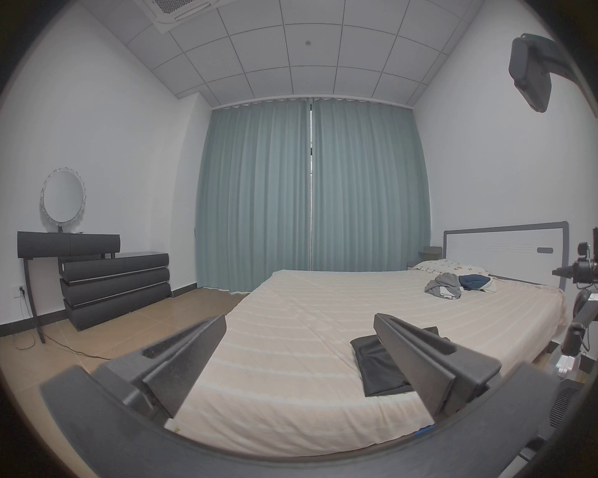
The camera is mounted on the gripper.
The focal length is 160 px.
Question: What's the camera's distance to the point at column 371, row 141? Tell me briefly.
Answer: It's about 1.93 m away.

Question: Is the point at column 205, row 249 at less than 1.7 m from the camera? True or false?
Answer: false

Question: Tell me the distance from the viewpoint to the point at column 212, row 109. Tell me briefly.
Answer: Estimated at 2.08 m.

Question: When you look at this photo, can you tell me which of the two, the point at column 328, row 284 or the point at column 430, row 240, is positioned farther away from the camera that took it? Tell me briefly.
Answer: The point at column 430, row 240, it's more distant.

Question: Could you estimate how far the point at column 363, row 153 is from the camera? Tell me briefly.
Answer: Approximately 1.94 m.

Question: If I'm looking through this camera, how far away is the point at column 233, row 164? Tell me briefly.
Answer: Approximately 2.08 m.

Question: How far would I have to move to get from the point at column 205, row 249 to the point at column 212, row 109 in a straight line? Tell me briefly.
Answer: approx 2.36 m

